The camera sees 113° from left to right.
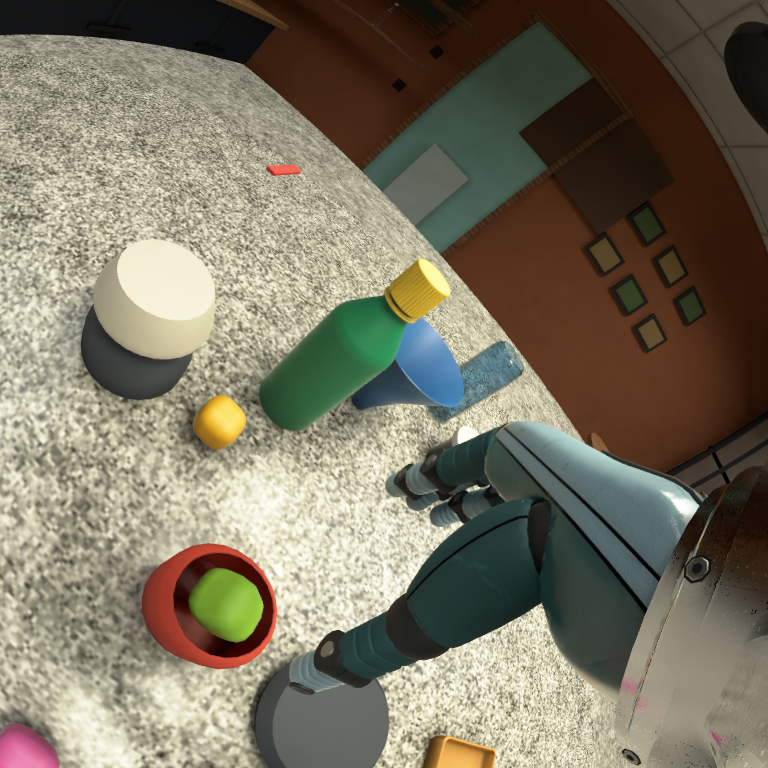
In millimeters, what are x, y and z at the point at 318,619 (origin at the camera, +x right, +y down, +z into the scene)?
(-49, 177, 253)

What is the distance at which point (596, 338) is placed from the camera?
3.636m

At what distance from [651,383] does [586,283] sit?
143.5 cm

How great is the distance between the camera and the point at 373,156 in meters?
3.288

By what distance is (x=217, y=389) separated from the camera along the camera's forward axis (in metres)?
0.300

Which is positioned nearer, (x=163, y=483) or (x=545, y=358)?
(x=163, y=483)

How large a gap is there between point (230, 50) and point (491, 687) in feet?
12.102

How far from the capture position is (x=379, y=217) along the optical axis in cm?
81.2

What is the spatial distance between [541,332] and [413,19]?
3405 millimetres

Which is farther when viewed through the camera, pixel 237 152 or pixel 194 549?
pixel 237 152

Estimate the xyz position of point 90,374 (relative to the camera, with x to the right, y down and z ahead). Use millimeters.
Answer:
(-207, -7, 220)

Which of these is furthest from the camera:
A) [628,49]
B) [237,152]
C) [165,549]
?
[628,49]

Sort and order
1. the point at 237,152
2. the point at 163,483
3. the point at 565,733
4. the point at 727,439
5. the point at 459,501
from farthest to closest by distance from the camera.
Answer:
the point at 727,439
the point at 237,152
the point at 565,733
the point at 163,483
the point at 459,501

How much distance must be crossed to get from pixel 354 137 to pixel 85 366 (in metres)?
3.902

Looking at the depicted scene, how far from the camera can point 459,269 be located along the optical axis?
3721 millimetres

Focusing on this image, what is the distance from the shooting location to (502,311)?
3.812m

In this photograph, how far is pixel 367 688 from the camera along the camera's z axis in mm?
227

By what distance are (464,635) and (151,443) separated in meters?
0.242

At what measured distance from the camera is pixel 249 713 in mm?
175

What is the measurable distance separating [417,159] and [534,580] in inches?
146.46

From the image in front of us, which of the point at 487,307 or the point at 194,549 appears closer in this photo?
the point at 194,549

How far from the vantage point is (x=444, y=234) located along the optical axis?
3.534 meters

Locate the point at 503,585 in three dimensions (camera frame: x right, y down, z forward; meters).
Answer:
(0.024, 0.040, 0.068)
